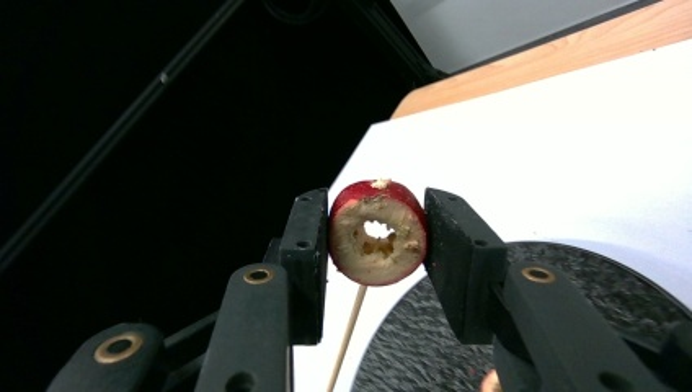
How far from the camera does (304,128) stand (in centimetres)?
149.8

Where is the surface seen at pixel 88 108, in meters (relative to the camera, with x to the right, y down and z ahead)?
(-0.825, -0.285, 1.134)

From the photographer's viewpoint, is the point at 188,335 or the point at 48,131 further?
the point at 48,131

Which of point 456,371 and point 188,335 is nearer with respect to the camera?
point 188,335

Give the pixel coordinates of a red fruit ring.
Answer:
[376,234]

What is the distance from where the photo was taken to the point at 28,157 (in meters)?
1.070

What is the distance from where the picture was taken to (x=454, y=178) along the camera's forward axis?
362 millimetres

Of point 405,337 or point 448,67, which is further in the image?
point 448,67

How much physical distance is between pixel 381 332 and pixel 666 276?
0.178 m

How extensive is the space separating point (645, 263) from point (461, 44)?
1.772 m

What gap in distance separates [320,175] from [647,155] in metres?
1.353

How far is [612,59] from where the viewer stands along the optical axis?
1.061ft

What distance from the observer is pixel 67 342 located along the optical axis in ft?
3.788

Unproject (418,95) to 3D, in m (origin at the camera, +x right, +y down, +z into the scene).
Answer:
(0.131, -0.179, 0.626)

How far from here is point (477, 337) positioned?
0.080 meters

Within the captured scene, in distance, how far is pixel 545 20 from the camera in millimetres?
1429

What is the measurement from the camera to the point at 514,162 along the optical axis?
311 millimetres

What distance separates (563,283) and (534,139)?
11.10 inches
